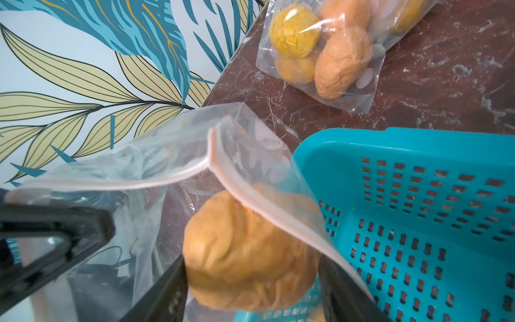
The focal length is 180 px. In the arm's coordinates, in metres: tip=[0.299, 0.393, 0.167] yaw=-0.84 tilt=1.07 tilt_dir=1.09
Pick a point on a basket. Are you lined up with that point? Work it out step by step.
Basket: pixel (414, 191)
Going straight down, the gripper lands at: (254, 262)
Gap right in the picture ≈ 0.091 m
Gap up in the picture ≈ 0.047 m
Picture right, in the arm's axes = (cos(yaw), sin(yaw)) = (cos(-0.84), sin(-0.84)) = (0.667, -0.745)
Picture up, in the arm's axes = (-sin(yaw), cos(yaw)) = (0.745, 0.667)
Move = gap right * picture right + gap up * picture up = 0.091 * (0.667, -0.745) + 0.047 * (0.745, 0.667) = (0.096, -0.036) m
Goal = tip + move = (0.299, 0.393) + (0.096, -0.036) = (0.395, 0.357) m
Length of the move = sqrt(0.096^2 + (-0.036)^2) = 0.103 m
Lined up (within 0.02 m)? 0.103 >= 0.02, so no
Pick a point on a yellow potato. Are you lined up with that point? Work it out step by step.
Yellow potato: pixel (294, 34)
Going straight down, the gripper lands at: (254, 262)
Gap right in the picture ≈ 0.030 m
Gap up in the picture ≈ 0.235 m
Picture right, in the arm's axes = (cos(yaw), sin(yaw)) = (cos(-0.84), sin(-0.84)) = (0.667, -0.745)
Picture up, in the arm's axes = (-sin(yaw), cos(yaw)) = (0.745, 0.667)
Move = gap right * picture right + gap up * picture up = 0.030 * (0.667, -0.745) + 0.235 * (0.745, 0.667) = (0.195, 0.134) m
Goal = tip + move = (0.299, 0.393) + (0.195, 0.134) = (0.494, 0.527) m
Length of the move = sqrt(0.195^2 + 0.134^2) = 0.237 m
Lined up (within 0.02 m)? 0.237 >= 0.02, so no
